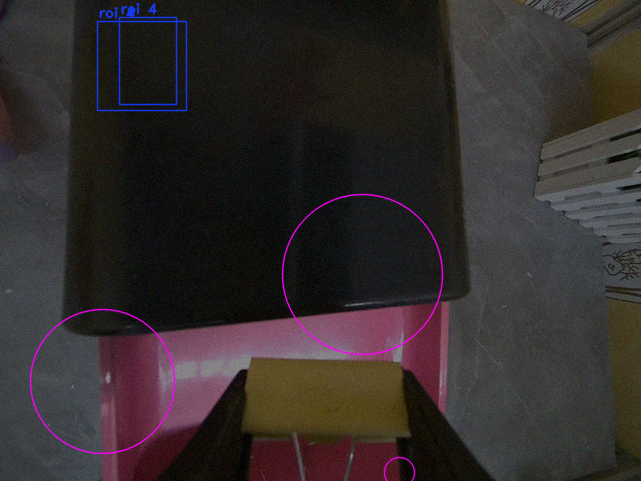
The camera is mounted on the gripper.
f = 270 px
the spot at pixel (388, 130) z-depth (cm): 12.9
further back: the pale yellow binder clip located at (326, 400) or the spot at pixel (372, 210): spot at pixel (372, 210)
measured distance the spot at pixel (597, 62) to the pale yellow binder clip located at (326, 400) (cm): 78.4
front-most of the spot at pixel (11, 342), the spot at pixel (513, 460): spot at pixel (11, 342)
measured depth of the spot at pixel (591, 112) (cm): 49.6
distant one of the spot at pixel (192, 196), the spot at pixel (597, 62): spot at pixel (597, 62)
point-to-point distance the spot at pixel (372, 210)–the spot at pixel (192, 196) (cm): 7.6
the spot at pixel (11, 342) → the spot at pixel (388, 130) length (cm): 32.9
